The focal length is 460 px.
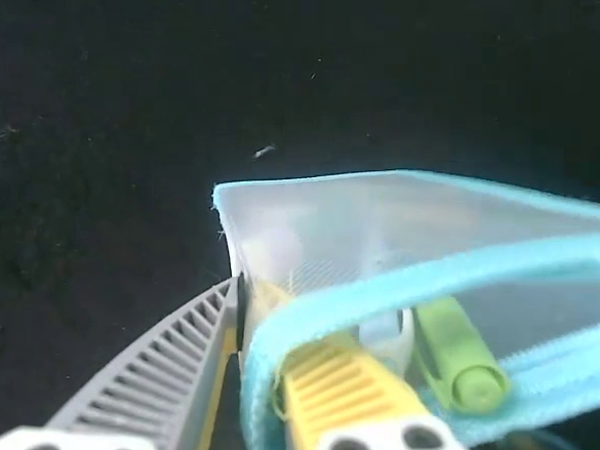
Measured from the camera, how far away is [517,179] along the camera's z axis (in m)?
0.340

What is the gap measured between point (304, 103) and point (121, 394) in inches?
13.22

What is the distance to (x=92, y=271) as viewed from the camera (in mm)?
350

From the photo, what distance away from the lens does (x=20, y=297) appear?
0.349 meters

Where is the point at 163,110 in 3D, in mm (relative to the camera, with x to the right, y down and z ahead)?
(-121, -101, 412)

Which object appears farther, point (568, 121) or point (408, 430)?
point (568, 121)

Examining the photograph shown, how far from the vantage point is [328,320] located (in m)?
0.103

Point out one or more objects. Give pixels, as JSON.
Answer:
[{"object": "pouch", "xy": [384, 222]}]

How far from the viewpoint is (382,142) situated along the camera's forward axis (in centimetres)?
36.7

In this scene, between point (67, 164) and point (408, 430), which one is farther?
point (67, 164)

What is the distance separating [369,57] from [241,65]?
4.54 inches

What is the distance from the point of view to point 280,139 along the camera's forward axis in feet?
1.253

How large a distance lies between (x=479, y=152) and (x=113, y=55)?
346 mm

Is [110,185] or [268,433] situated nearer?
[268,433]

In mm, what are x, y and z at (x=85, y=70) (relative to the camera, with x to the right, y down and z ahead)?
(-204, -147, 444)

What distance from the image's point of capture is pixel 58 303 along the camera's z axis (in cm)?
34.2

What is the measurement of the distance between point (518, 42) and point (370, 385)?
393 mm

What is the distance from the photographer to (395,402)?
0.086 meters
